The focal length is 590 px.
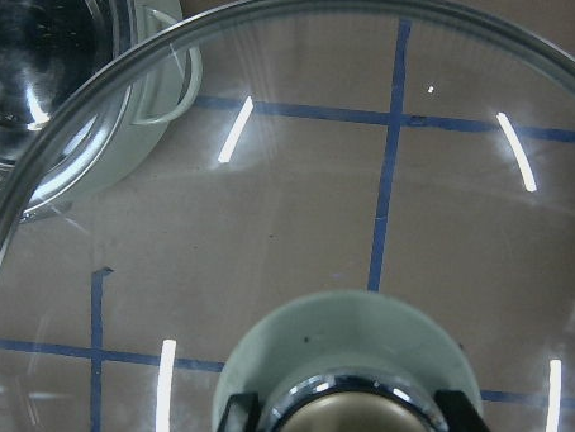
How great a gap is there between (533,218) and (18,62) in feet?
1.42

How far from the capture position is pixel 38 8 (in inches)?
17.46

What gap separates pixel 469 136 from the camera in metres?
0.47

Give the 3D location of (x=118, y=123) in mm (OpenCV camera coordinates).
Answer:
(-102, -56, 357)

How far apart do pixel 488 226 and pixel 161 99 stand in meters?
0.29

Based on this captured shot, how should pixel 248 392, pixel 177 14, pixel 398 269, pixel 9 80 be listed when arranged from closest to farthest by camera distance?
pixel 248 392
pixel 177 14
pixel 9 80
pixel 398 269

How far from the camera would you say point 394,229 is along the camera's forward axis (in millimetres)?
500

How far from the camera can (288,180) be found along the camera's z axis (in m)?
0.50

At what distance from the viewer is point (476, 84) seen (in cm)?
46.2

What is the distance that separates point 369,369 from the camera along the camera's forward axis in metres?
0.14

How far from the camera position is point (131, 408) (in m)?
0.52

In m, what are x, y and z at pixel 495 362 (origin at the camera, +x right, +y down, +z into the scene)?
(0.185, 0.130, 0.519)

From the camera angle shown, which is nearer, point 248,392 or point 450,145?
point 248,392

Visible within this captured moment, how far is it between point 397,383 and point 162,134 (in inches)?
14.83

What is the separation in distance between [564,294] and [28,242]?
45.7 centimetres

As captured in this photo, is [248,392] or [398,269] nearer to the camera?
[248,392]

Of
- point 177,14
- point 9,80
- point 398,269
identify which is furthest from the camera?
point 398,269

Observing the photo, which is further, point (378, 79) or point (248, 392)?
point (378, 79)

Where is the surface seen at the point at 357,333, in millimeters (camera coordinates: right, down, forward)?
(18, 31, 154)

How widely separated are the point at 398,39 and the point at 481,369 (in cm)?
29.4

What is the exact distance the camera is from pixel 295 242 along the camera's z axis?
20.03 inches

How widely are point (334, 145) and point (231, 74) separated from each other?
0.10 meters

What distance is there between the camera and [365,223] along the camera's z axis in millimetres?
500
